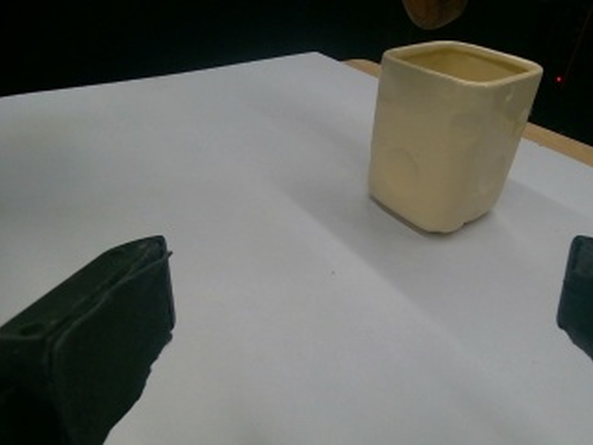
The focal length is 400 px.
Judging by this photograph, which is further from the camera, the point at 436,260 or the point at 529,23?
the point at 529,23

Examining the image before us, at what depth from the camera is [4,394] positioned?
0.190 ft

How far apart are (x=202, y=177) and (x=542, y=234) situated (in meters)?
0.268

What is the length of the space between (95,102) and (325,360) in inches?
16.07

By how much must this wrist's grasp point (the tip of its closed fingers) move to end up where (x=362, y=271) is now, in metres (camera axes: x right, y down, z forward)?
(0.023, 0.024, 0.139)

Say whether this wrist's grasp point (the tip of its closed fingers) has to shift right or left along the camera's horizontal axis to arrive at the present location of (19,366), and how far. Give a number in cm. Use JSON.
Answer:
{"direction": "left", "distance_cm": 5.6}

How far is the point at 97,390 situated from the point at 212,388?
0.134 meters

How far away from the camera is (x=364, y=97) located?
0.496m

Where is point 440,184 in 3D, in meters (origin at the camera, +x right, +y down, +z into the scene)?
(0.091, -0.024, 0.247)

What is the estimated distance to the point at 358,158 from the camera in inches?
14.53

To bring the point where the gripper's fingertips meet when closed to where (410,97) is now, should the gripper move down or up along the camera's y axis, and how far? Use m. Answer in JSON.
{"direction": "up", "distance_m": 0.082}

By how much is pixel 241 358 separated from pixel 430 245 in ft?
0.481

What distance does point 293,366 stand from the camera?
0.199 m

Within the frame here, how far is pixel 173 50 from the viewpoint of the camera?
651mm

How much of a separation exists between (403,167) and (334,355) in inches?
5.18

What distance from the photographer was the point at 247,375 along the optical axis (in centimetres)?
19.5

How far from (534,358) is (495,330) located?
0.90 inches

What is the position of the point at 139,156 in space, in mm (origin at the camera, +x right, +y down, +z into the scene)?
(-138, -58, 369)

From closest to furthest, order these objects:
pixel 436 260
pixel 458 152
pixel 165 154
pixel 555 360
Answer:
1. pixel 555 360
2. pixel 458 152
3. pixel 436 260
4. pixel 165 154

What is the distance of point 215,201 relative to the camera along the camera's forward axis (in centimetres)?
31.3

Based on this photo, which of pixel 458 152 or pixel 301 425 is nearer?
pixel 301 425

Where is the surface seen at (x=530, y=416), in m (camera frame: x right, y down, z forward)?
(0.107, 0.088, 0.174)

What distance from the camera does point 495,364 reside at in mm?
195

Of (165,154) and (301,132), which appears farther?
(301,132)

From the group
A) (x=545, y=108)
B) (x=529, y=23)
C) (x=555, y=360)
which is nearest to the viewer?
(x=555, y=360)

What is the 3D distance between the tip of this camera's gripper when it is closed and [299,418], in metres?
0.105

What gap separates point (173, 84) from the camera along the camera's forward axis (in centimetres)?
51.7
